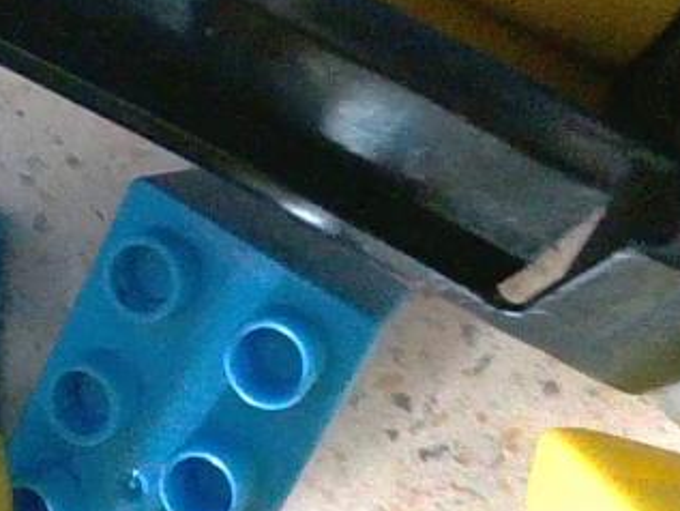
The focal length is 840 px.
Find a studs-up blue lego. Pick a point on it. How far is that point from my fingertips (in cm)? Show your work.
Where the fingertips would meet: pixel (268, 473), depth ≈ 9.3 cm
Studs-up blue lego: pixel (189, 421), depth ≈ 9.7 cm
Forward = object depth - fingertip depth = 9.7 - 9.3 = 0.4 cm
Right of the fingertips ≈ -0.9 cm
Down from the fingertips ≈ -0.5 cm
Total distance = √(forward² + right² + down²) = √(0.4² + (-0.9)² + (-0.5)²) = 1.1 cm
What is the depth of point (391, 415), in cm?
11.1
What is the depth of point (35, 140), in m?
0.113
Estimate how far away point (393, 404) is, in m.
0.111
